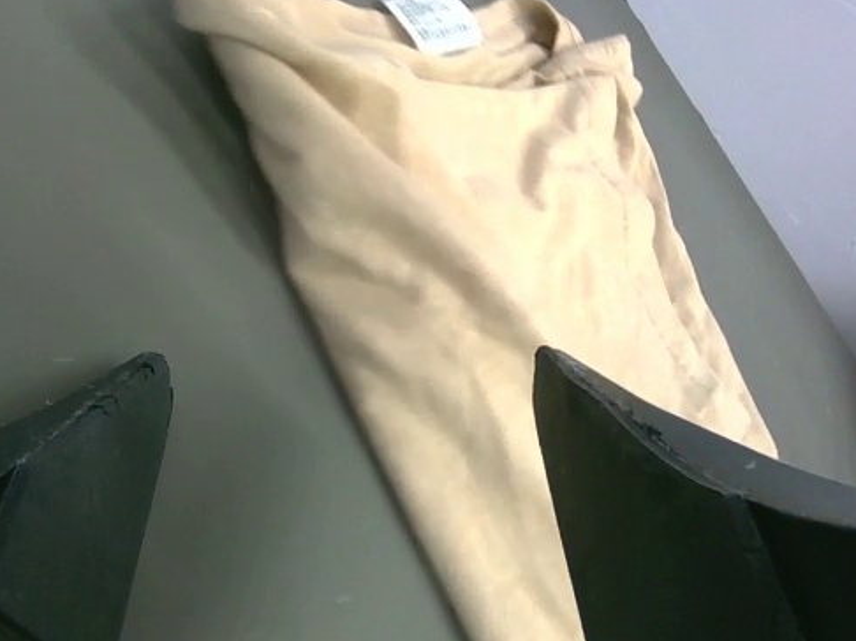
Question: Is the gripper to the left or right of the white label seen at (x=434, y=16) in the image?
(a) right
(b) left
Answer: b

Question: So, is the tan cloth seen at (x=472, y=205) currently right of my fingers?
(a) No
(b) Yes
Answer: b

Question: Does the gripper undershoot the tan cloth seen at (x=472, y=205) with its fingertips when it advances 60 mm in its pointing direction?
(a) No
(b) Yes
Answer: b

